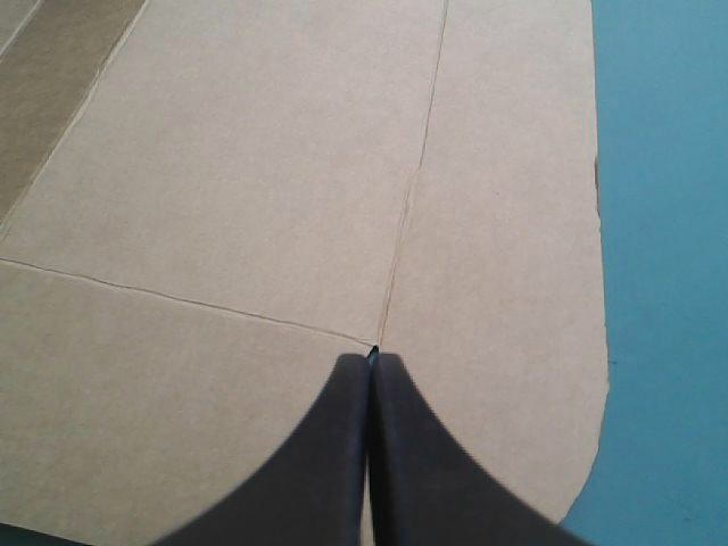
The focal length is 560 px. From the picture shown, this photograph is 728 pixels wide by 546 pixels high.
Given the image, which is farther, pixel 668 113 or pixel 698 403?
pixel 668 113

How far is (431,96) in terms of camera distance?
331 millimetres

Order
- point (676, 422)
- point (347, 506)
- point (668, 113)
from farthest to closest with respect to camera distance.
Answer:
point (668, 113), point (676, 422), point (347, 506)

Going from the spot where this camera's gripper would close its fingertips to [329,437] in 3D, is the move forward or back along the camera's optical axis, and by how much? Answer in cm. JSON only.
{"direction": "back", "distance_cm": 3.8}

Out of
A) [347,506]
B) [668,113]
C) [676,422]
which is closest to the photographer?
[347,506]

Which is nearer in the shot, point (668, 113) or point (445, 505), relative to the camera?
point (445, 505)

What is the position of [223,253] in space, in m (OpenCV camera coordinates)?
(-0.066, 0.003, 0.267)

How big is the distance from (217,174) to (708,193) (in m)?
0.258

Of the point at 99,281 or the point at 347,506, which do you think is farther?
the point at 99,281

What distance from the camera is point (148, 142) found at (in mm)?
296

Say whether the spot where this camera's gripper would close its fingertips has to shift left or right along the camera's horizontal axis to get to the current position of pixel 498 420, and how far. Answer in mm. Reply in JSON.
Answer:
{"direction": "right", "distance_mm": 56}

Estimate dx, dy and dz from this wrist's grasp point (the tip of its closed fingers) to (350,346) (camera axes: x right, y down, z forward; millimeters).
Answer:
(-7, 12, 127)

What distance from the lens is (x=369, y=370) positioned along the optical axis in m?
0.109

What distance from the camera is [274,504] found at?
0.067m

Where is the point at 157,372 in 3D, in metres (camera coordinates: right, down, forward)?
(-0.086, 0.053, 0.237)

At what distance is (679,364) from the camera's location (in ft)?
0.825

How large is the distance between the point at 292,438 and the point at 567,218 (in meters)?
0.244

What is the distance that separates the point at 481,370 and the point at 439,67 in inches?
7.43

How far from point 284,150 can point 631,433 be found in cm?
21.1

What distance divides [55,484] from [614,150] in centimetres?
31.2

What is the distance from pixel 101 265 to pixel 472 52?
0.247 metres

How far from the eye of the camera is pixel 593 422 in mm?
241

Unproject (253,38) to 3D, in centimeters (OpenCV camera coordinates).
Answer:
(-6.6, -12.6, 34.1)

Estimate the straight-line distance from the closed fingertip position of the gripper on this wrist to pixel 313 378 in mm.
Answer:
123

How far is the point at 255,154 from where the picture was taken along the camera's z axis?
29.8cm

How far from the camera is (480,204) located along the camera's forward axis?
29.5cm

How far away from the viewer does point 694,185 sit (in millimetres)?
304
